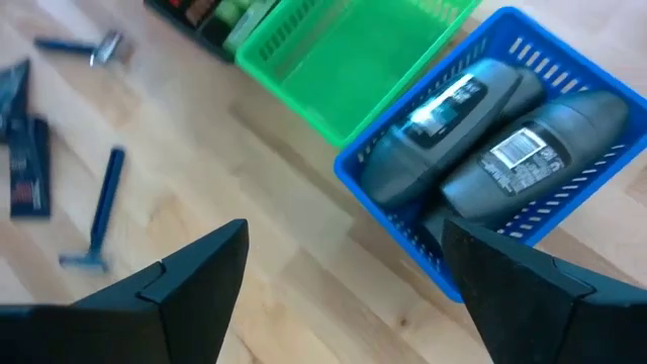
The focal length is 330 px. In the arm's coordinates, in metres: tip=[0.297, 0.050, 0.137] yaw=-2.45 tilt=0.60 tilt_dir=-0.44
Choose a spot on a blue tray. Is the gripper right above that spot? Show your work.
Blue tray: pixel (404, 241)
Where the gripper would land: (390, 241)
Error right in the picture ≈ 0.012 m
Error up in the picture ≈ 0.000 m
Picture right, in the arm's axes = (cos(yaw), sin(yaw)) = (cos(-2.45), sin(-2.45)) = (-0.770, -0.638)
Picture up, in the arm's axes = (-sin(yaw), cos(yaw)) = (0.638, -0.770)
Move = error right × picture right + error up × picture up = 0.012 × (-0.770, -0.638) + 0.000 × (0.638, -0.770) = (-0.009, -0.008) m
Goal = tip + move = (0.297, 0.050) + (-0.009, -0.008) = (0.288, 0.042) m
Length of the move = √((-0.009)² + (-0.008)²) = 0.012 m
Lined up (within 0.02 m)? 0.012 < 0.02, so yes
